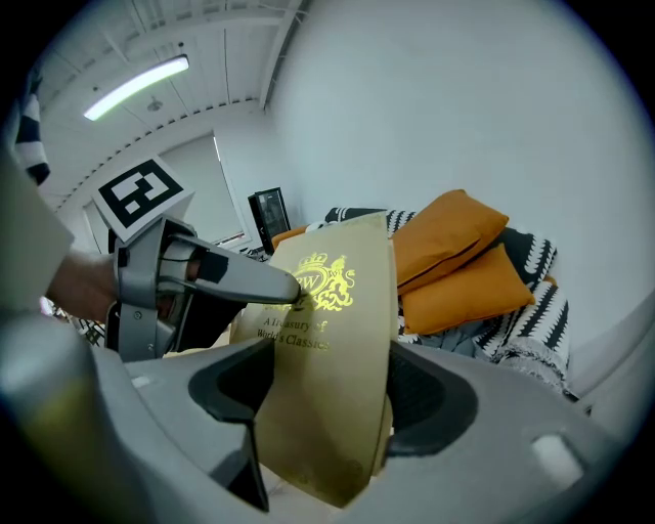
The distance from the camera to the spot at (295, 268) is 14.7 centimeters.
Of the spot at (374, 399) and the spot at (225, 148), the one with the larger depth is the spot at (225, 148).
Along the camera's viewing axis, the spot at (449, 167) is 47.7 centimeters out.
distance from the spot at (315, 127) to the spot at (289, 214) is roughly 173.9 centimeters
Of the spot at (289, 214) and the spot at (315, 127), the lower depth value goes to the spot at (315, 127).
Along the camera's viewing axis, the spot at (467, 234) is 28.6 centimeters out.
